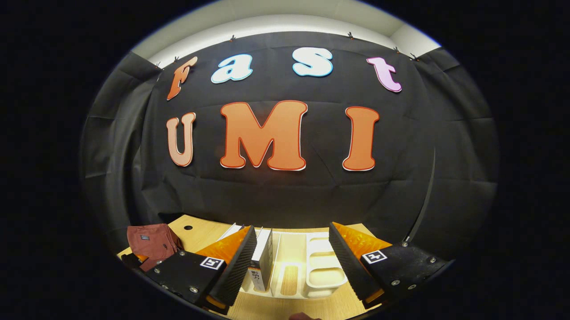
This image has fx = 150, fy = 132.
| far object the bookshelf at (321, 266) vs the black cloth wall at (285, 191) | the black cloth wall |
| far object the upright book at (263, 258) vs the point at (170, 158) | the point at (170, 158) |
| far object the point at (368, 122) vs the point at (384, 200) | the point at (384, 200) |
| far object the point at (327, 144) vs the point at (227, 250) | the point at (327, 144) |
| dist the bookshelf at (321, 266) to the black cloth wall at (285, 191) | 39 cm |
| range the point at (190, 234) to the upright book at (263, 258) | 54 cm |
